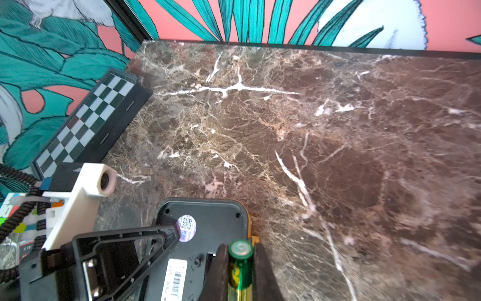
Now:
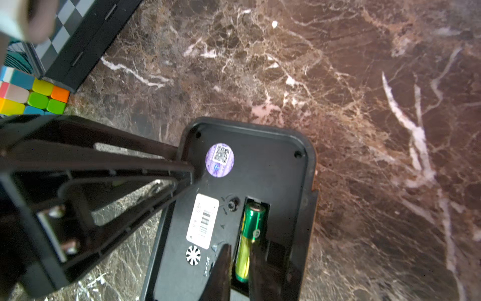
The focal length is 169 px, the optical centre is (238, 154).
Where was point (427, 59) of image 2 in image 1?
[295, 140]
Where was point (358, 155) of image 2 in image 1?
[273, 204]
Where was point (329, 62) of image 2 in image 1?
[246, 149]
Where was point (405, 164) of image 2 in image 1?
[299, 204]
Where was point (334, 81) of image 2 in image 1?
[251, 160]
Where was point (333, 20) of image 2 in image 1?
[245, 125]
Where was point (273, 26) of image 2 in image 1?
[212, 132]
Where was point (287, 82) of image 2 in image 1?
[225, 165]
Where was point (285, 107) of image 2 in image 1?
[226, 182]
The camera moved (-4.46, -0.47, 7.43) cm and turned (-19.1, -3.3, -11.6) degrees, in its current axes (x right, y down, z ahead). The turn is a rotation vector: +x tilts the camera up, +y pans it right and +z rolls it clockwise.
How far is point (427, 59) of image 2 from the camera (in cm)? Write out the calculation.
Same point in image 1: (295, 140)
Lens distortion: small, but non-square pixels can throw off triangulation
Depth ≈ 12.4 cm
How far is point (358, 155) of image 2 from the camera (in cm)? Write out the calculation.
Same point in image 1: (273, 204)
Lens distortion: small
Corrected for the turn = (273, 204) rotated by (19.1, 3.3, 11.6) degrees = (277, 154)
Disparity in x = 277 - 358 = -81 px
Pixels from centre = 277 - 238 = 39 px
Depth = (focal length * move right - pixels from centre * move ahead) / disparity = (169 * (-4.46) - 39 * 7.43) / (-81) = (-753.74 - 289.77) / (-81) = -1043.51 / (-81) = 12.9 cm
